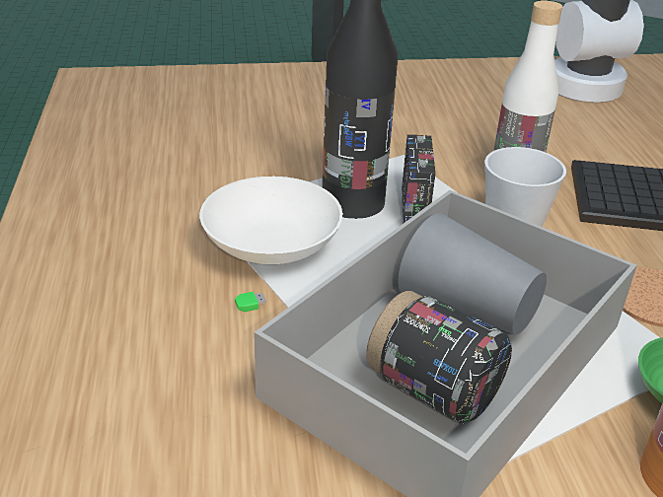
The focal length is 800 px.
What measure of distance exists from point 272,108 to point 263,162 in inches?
6.27

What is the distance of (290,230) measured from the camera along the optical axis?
0.90 metres

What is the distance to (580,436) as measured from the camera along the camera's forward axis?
0.68 metres

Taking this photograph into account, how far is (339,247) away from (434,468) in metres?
0.35

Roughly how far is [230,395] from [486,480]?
22.7cm

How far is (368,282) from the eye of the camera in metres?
0.77

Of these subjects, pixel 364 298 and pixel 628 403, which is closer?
pixel 628 403

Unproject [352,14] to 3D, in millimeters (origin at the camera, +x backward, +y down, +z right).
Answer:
(-817, -239, 22)

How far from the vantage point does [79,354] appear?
2.398 ft

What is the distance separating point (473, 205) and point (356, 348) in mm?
202

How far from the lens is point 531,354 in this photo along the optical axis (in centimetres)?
74.8

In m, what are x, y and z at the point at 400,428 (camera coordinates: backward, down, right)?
(-0.583, 0.131, 0.050)

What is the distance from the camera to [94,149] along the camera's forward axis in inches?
41.35

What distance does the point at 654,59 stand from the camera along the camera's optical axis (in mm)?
1367

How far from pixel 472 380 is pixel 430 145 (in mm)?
372

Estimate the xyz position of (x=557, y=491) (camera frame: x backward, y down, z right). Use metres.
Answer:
(-0.629, 0.189, 0.176)

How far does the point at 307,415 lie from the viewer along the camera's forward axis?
0.65 m

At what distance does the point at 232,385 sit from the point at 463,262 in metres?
0.24

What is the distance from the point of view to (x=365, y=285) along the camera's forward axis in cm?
76.7
